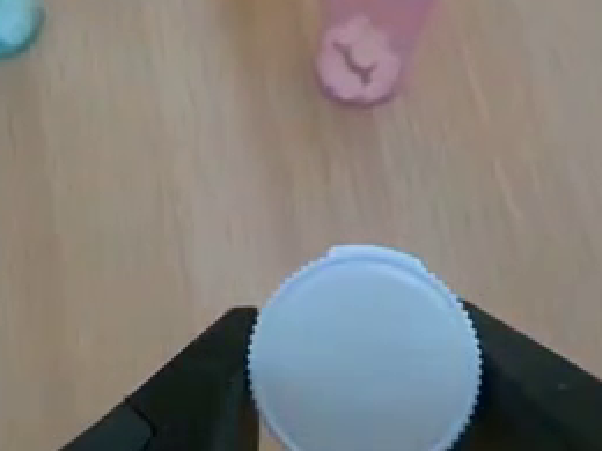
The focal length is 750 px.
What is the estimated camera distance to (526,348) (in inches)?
3.55

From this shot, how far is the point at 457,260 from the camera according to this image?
165mm

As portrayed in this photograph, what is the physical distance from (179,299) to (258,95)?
2.04 inches

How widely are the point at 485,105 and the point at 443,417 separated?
0.109 meters

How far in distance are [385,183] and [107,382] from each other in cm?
7.4

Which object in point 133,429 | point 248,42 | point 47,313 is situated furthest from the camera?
point 248,42

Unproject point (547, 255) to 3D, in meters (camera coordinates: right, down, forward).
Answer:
(0.053, 0.007, 0.166)

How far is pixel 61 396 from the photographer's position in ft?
0.501

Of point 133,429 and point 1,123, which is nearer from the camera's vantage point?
point 133,429

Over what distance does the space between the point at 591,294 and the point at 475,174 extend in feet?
0.117

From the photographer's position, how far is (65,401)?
0.152 m

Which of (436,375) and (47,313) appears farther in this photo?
(47,313)

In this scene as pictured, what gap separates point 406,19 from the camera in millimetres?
143

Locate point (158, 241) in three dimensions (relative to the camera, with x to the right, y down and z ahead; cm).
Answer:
(-3.1, 0.4, 16.4)

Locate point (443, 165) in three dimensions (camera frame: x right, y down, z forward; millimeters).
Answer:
(32, -14, 172)

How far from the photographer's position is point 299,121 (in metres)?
0.174

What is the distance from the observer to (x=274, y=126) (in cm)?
17.4

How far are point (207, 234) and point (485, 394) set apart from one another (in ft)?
0.297

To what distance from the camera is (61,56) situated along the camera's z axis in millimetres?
178

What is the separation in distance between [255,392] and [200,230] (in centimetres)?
8.4

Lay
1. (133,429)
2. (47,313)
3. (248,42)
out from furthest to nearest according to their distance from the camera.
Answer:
(248,42) > (47,313) > (133,429)

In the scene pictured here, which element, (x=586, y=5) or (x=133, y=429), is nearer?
(x=133, y=429)

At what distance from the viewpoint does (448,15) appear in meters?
0.184
